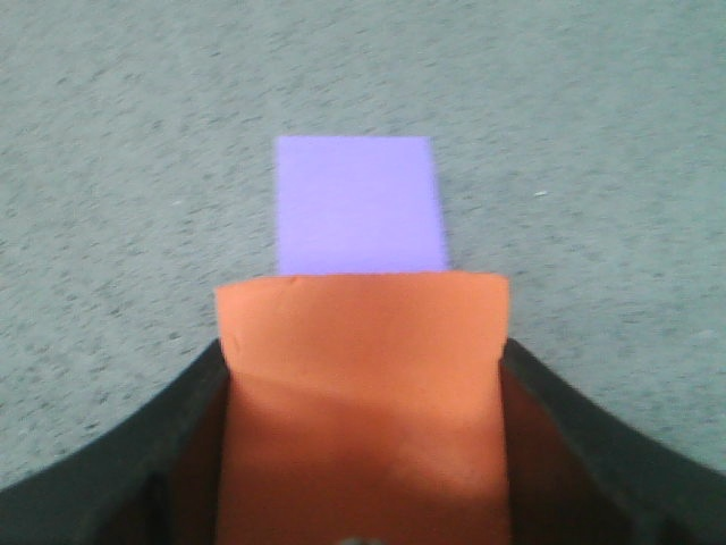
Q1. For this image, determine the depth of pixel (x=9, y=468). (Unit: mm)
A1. 215

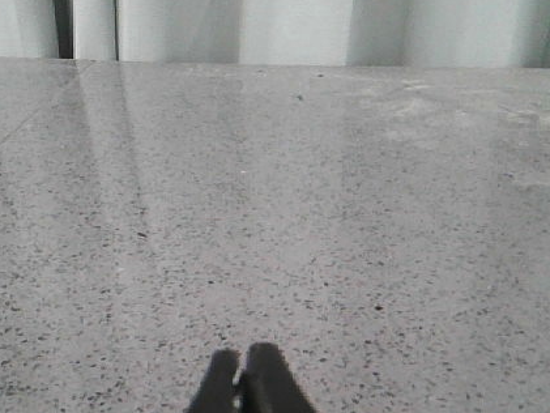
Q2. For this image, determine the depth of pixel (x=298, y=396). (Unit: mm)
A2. 93

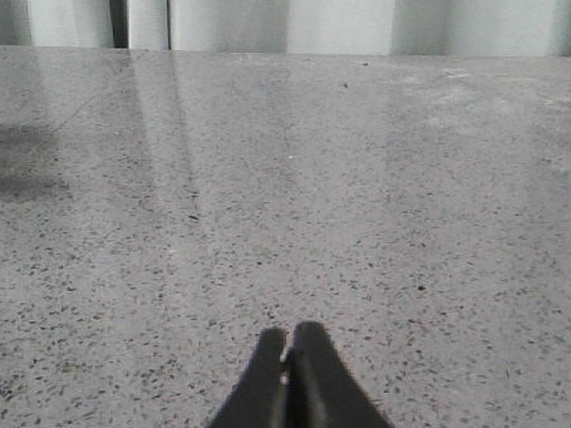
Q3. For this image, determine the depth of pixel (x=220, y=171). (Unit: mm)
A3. 383

